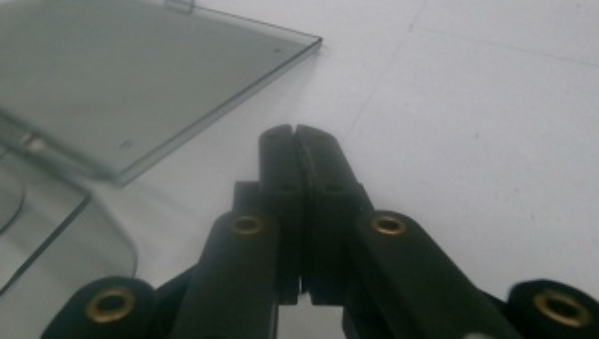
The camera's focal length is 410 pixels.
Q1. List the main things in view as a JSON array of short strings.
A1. ["black gripper", "clear flat panel", "clear piece with rounded corner", "white surface"]

Q2. What depth would a depth sensor at the camera report for point (51, 217)? Report lengths in inches.
A2. 5.8 in

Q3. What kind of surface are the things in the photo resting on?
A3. A plain white surface

Q4. What depth does the camera see the point located at (89, 64) at? Report lengths in inches.
A4. 7.8 in

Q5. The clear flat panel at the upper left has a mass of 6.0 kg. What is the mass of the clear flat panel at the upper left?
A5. 6.0 kg

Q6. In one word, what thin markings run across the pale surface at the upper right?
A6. Lines

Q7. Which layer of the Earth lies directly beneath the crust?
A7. The mantle

